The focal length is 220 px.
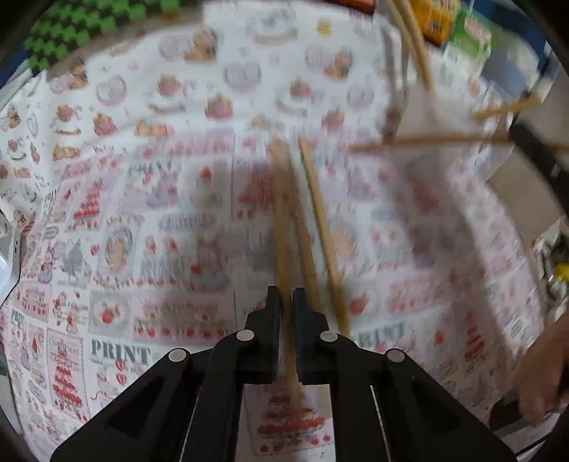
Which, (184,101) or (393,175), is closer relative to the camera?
(184,101)

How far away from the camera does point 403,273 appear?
0.505 ft

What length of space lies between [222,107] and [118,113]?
4.49 inches

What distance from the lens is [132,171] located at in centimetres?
17.3

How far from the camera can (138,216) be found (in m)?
0.150

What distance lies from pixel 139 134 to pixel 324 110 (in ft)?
0.690

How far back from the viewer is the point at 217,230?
0.153 m

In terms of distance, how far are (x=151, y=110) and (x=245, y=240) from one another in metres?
0.169

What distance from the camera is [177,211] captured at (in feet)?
0.516

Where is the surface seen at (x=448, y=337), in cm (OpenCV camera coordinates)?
(13.8, 8.4, 12.9)

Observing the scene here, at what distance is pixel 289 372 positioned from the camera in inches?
4.43

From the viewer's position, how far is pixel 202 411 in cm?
4.2

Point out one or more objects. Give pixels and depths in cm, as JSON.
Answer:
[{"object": "bamboo chopstick", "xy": [281, 213], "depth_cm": 16.7}]

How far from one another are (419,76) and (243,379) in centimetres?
27.3

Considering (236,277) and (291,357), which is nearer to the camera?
(291,357)

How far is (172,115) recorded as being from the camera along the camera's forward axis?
0.589 ft

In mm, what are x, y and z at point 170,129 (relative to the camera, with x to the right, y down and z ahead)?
(-123, -117, 194)

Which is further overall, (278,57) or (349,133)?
(349,133)
